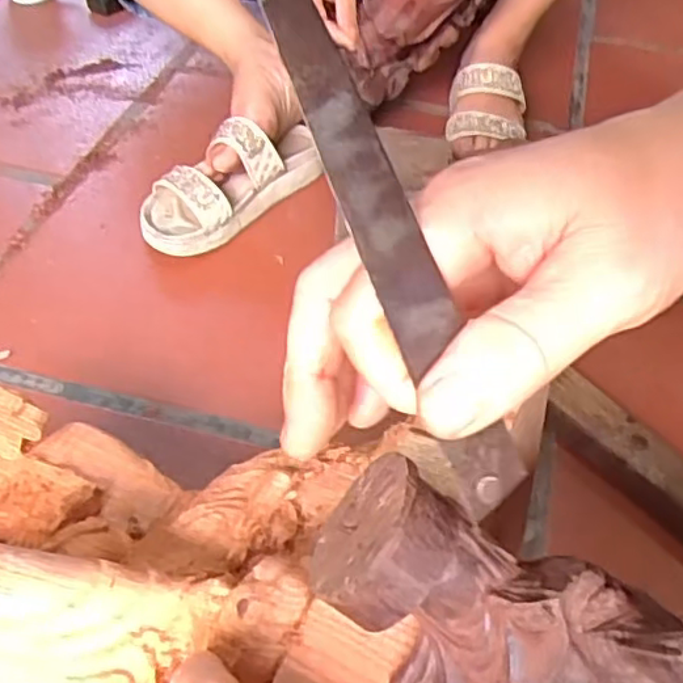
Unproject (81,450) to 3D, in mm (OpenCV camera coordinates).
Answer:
(-155, 65, 456)

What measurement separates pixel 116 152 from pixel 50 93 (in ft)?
0.511

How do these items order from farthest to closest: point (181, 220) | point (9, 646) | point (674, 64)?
point (674, 64) > point (181, 220) > point (9, 646)

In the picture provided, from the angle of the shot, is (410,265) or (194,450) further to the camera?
(194,450)

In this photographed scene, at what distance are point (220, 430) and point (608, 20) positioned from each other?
952 mm

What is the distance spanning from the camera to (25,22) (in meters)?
1.017

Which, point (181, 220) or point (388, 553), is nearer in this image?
point (388, 553)

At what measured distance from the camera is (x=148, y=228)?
692 mm

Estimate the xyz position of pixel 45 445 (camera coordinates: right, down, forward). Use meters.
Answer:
(-0.178, 0.062, 0.459)

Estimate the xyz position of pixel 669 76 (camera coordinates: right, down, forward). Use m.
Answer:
(0.475, -0.384, 1.069)

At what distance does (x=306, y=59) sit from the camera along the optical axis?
0.174 metres

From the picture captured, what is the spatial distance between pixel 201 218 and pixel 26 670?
0.468 m

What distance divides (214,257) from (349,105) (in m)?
0.540

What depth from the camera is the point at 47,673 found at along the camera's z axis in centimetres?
29.7

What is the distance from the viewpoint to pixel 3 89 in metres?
0.900

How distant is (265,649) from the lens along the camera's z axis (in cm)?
25.4

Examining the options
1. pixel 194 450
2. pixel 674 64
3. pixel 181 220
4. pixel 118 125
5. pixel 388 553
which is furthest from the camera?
pixel 674 64

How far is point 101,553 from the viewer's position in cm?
37.0

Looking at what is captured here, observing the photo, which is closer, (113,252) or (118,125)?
(113,252)

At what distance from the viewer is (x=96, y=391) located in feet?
1.997

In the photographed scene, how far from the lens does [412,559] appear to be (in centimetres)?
21.0

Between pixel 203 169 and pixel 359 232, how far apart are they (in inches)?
22.48

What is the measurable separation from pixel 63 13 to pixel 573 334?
109.2 cm
